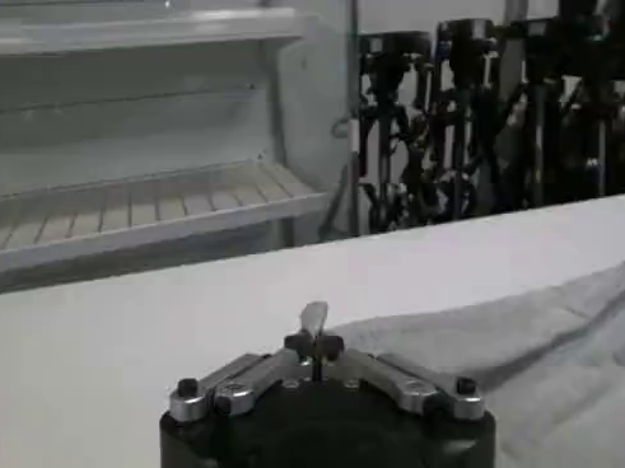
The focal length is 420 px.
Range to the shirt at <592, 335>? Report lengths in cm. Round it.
It's roughly 37 cm from the lens.
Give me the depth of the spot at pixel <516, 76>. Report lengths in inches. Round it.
Depth: 54 in.
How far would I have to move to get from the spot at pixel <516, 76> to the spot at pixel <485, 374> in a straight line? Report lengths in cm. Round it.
That's roughly 130 cm.
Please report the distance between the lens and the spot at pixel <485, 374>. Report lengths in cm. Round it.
Around 33 cm.
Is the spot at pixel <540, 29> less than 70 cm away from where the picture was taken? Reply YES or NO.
NO
